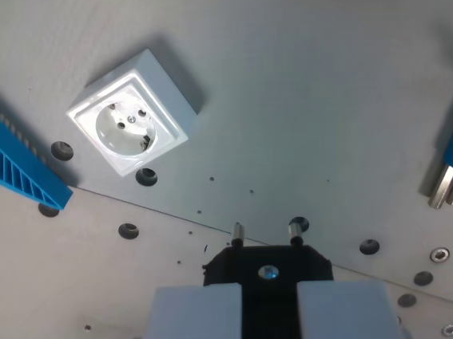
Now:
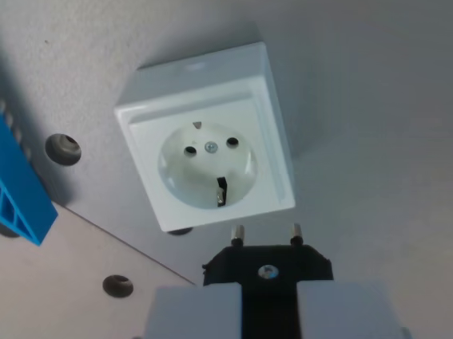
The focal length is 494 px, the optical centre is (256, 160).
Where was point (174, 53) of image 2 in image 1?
[100, 72]
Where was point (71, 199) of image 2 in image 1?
[79, 181]
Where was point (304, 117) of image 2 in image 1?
[192, 85]
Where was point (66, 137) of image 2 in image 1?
[63, 143]
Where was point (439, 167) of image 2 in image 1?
[289, 90]
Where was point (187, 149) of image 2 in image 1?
[119, 124]
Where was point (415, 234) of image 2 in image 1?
[297, 139]
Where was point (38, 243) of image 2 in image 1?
[62, 208]
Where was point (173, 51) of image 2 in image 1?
[99, 71]
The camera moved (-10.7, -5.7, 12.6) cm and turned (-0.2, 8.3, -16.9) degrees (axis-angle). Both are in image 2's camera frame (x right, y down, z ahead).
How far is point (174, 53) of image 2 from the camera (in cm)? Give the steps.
Same point in image 1: (100, 72)
Lens distortion: small
Without the rotation = (100, 72) rotated by (0.2, -8.3, 16.9) degrees = (53, 11)
Shift in x = 53 - 174 = -121 px
Pixels from centre = 53 - 256 = -203 px
Depth = (focal length × move right - pixels from centre × move ahead) / shift = (494 × (-10.7) - (-203) × 12.6) / (-121) = (-5285.8 - (-2557.8)) / (-121) = -2728 / (-121) = 22.5 cm
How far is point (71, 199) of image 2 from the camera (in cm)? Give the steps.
Same point in image 1: (79, 181)
Lens distortion: small
Without the rotation = (79, 181) rotated by (0.2, -8.3, 16.9) degrees = (-4, 114)
Shift in y = 114 - 199 = -85 px
Pixels from centre = 114 - 160 = -46 px
Depth = (focal length × move down - pixels from centre × move ahead) / shift = (494 × (-5.7) - (-46) × 12.6) / (-85) = (-2815.8 - (-579.6)) / (-85) = -2236.2 / (-85) = 26.3 cm
